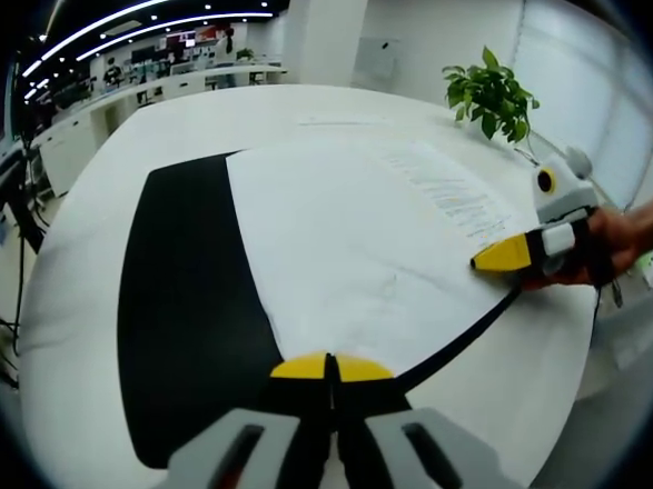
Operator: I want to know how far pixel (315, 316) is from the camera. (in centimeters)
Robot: 13.8 centimeters
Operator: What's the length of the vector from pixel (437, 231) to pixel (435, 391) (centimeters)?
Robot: 14.7 centimeters
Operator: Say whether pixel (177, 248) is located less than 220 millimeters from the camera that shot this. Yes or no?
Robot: Yes
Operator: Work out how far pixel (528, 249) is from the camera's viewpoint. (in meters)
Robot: 0.133 meters
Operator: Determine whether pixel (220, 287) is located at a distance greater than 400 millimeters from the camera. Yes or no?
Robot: No
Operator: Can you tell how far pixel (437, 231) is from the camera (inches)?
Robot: 8.2 inches
